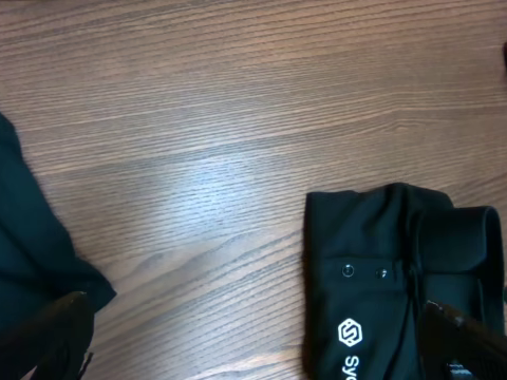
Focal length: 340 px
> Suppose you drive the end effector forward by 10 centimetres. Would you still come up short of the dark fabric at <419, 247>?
yes
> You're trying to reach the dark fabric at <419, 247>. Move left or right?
right
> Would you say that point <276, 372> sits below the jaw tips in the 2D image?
yes
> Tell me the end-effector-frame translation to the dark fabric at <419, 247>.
right 16.0 centimetres, down 12.6 centimetres, forward 20.7 centimetres
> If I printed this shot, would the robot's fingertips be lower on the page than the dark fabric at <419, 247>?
yes
